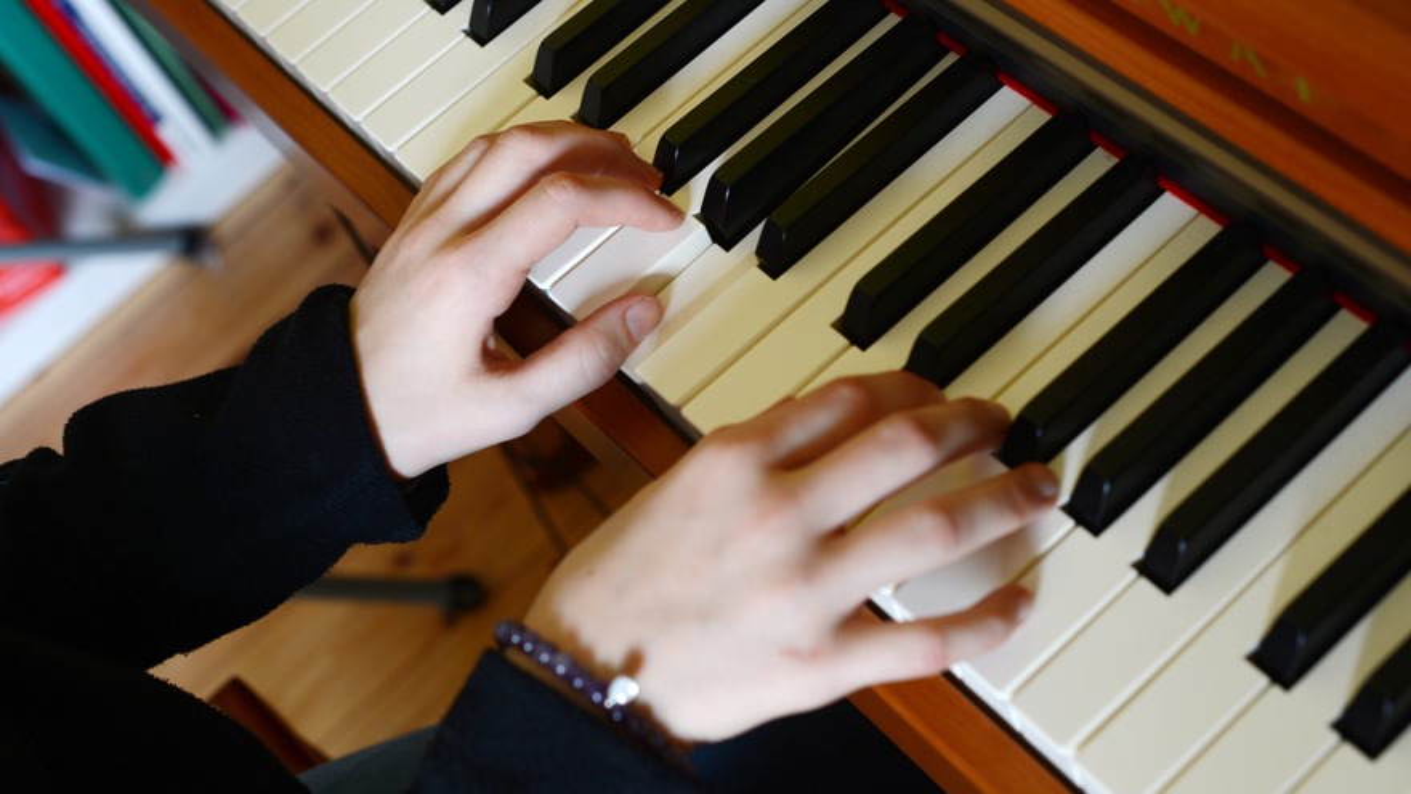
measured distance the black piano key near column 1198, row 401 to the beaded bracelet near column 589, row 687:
7.3 inches
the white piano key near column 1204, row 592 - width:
1.1 inches
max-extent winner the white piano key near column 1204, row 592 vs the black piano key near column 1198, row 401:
The white piano key
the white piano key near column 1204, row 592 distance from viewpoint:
22.7 inches
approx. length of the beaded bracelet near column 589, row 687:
2.5 inches
